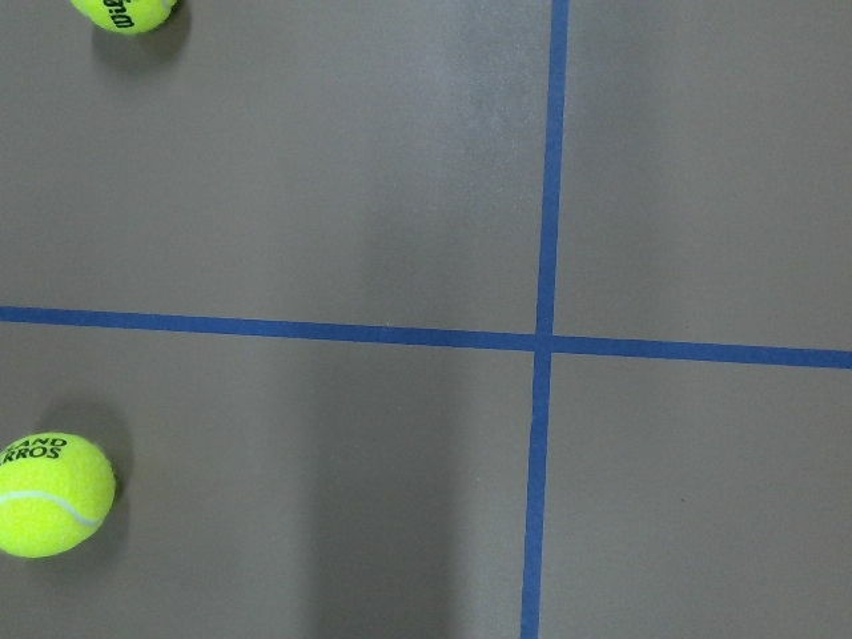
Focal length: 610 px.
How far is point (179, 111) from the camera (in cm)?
40.1
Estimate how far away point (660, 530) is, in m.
0.35
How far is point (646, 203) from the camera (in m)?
0.36
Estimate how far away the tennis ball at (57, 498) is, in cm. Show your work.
Real size ≈ 6.5 cm
Edges: (57, 433), (57, 553)
Apparent size = 553 - 433 = 120 px
Depth = focal length × real size / apparent size = 610 × 6.5 / 120 = 33.0 cm
